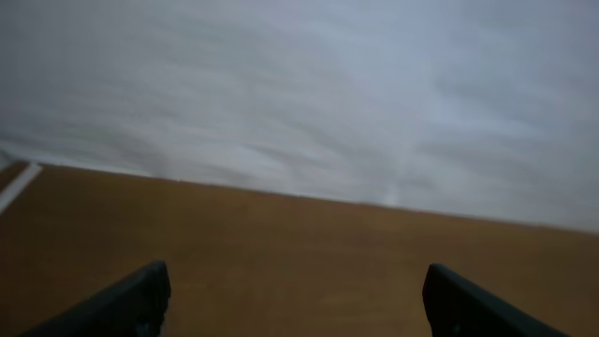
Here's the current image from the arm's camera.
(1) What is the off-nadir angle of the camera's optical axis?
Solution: Around 60°.
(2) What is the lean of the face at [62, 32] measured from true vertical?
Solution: Around 3°.
